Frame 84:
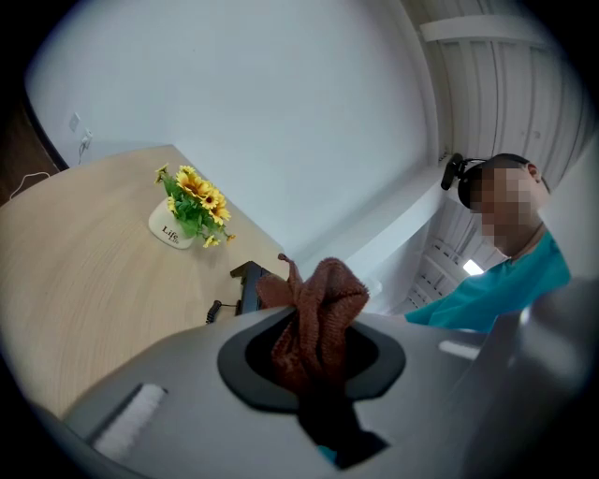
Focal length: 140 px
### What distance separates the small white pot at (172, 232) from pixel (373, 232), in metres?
1.251 m

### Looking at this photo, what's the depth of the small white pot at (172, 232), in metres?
0.244 m

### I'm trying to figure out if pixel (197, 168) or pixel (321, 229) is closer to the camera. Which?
pixel (197, 168)

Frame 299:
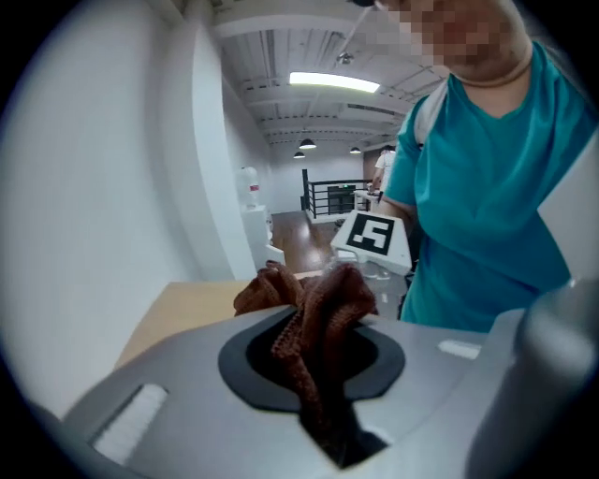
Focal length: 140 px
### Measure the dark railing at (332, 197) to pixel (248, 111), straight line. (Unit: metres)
2.973 m

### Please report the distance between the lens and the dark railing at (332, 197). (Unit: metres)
3.839 m

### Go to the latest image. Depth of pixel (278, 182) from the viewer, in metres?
4.879 m

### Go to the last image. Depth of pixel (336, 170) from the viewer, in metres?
4.935 m

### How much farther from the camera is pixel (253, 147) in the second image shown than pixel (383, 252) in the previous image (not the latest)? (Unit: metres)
1.493 m

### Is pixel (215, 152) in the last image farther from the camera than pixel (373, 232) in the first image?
no

